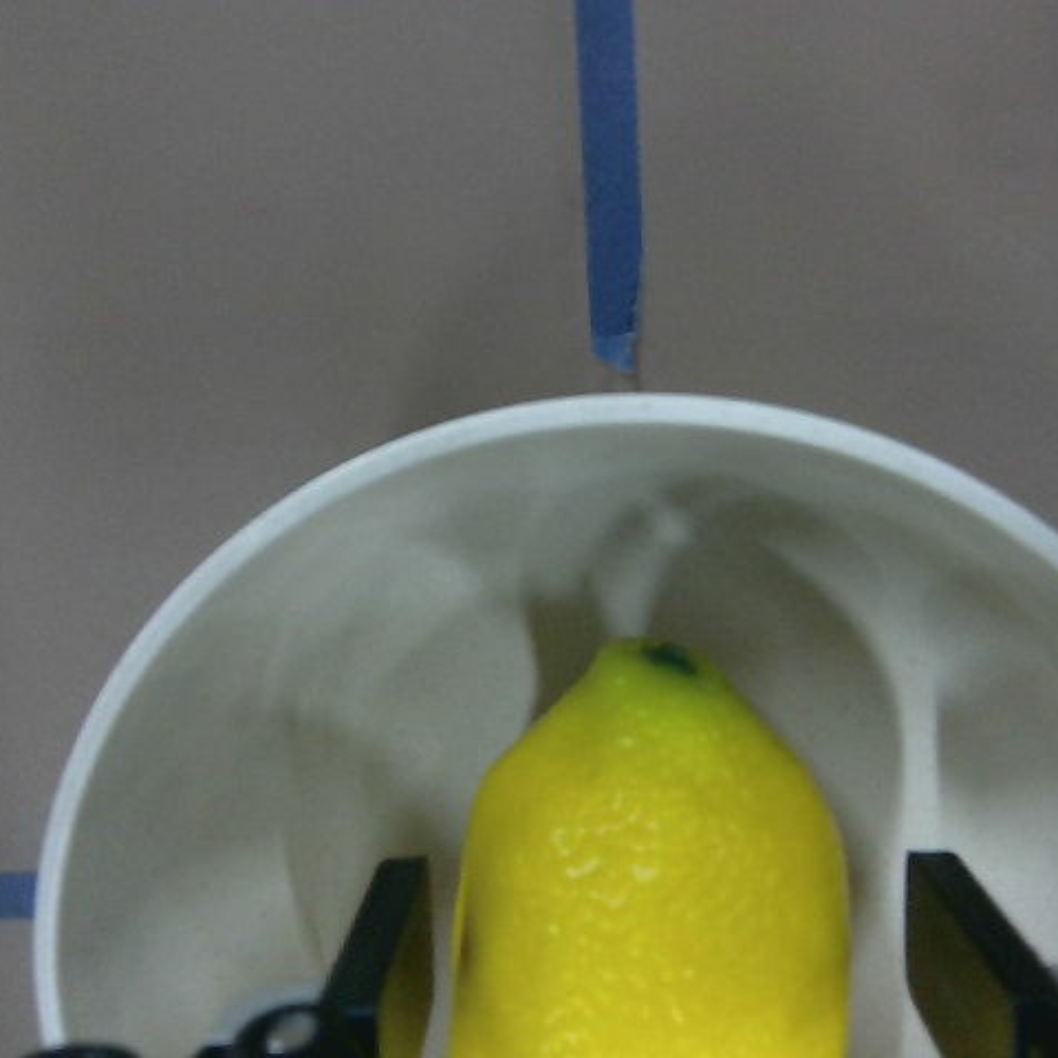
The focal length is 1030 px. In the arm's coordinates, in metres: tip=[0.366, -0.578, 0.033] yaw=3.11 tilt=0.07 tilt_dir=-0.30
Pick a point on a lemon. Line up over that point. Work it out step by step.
Lemon: pixel (655, 891)
Spot straight below the gripper: (664, 898)
Gap right in the picture ≈ -0.001 m
Gap up in the picture ≈ 0.012 m
Picture right, in the arm's axes = (cos(yaw), sin(yaw)) = (cos(3.11), sin(3.11)) = (-1.000, 0.032)
Picture up, in the arm's axes = (-sin(yaw), cos(yaw)) = (-0.032, -1.000)
Move = gap right × picture right + gap up × picture up = -0.001 × (-1.000, 0.032) + 0.012 × (-0.032, -1.000) = (0.001, -0.012) m
Goal = tip + move = (0.366, -0.578) + (0.001, -0.012) = (0.367, -0.590) m
Distance to move = √(0.001² + (-0.012)²) = 0.012 m
Lined up already (within 0.02 m)? 0.012 < 0.02, so yes
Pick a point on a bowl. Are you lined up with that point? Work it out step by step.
Bowl: pixel (303, 721)
Spot straight below the gripper: (664, 898)
Gap right in the picture ≈ -0.058 m
Gap up in the picture ≈ 0.027 m
Picture right, in the arm's axes = (cos(yaw), sin(yaw)) = (cos(3.11), sin(3.11)) = (-1.000, 0.032)
Picture up, in the arm's axes = (-sin(yaw), cos(yaw)) = (-0.032, -1.000)
Move = gap right × picture right + gap up × picture up = -0.058 × (-1.000, 0.032) + 0.027 × (-0.032, -1.000) = (0.057, -0.029) m
Goal = tip + move = (0.366, -0.578) + (0.057, -0.029) = (0.423, -0.607) m
Distance to move = √(0.057² + (-0.029)²) = 0.064 m
Lined up (within 0.02 m)? 0.064 ≥ 0.02, so no
